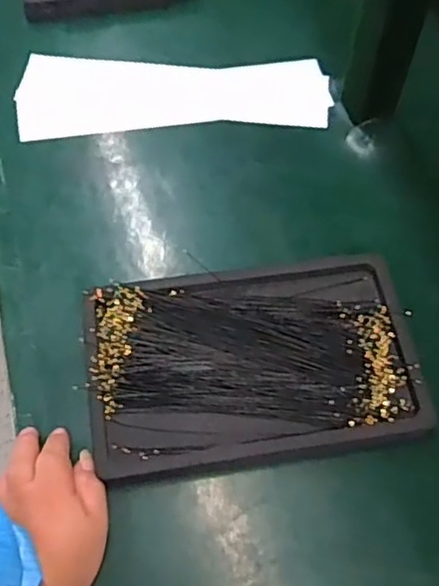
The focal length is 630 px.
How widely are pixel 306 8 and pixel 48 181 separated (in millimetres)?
363

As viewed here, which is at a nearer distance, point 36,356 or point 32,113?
point 36,356

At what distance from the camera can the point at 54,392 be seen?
478 mm

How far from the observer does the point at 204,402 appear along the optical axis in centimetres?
45.6

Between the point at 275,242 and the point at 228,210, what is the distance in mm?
55

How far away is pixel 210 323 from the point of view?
1.591ft

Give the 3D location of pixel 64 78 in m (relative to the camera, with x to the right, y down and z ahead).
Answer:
(-0.156, -0.213, 0.656)

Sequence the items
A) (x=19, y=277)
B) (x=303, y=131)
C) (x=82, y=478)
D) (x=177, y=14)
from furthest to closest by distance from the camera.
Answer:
(x=177, y=14)
(x=303, y=131)
(x=19, y=277)
(x=82, y=478)

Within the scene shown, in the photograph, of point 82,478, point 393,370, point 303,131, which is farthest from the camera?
point 303,131

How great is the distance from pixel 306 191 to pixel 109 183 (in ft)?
0.597

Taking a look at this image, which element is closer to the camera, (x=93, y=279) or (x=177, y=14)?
(x=93, y=279)

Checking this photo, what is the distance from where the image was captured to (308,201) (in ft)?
1.918

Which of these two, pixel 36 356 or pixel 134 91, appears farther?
pixel 134 91

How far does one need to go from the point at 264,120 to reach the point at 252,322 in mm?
240

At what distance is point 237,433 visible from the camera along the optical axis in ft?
1.452

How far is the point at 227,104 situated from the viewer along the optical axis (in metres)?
0.640

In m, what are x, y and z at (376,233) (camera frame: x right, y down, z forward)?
(0.141, -0.050, 0.564)

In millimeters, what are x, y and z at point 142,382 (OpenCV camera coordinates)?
(-57, 68, 461)

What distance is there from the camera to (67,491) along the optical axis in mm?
405

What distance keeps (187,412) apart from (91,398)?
71mm

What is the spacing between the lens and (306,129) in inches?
24.61

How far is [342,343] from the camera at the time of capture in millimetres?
475

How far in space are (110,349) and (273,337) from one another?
0.407 feet
